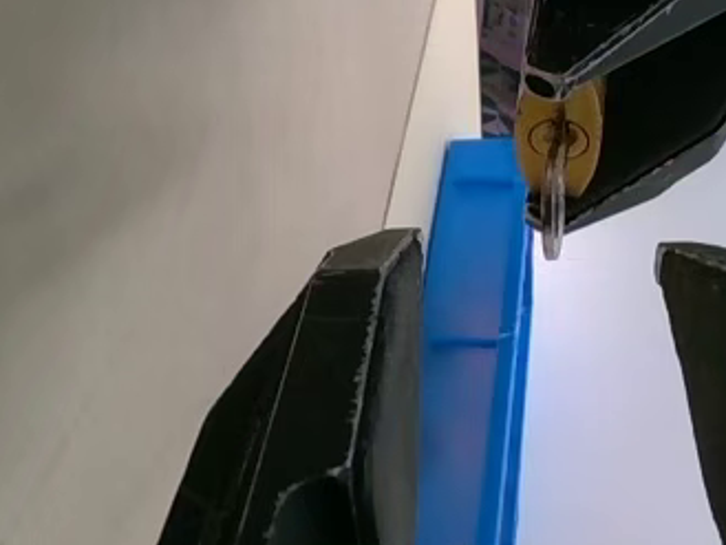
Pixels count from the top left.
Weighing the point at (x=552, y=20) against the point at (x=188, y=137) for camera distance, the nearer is the point at (x=552, y=20).
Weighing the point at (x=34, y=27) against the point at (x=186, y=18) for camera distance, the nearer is the point at (x=34, y=27).
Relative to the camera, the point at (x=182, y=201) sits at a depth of 184 mm.
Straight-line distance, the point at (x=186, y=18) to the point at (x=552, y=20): 107 mm.
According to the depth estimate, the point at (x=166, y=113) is 174 mm from the camera.
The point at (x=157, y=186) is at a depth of 173 mm.
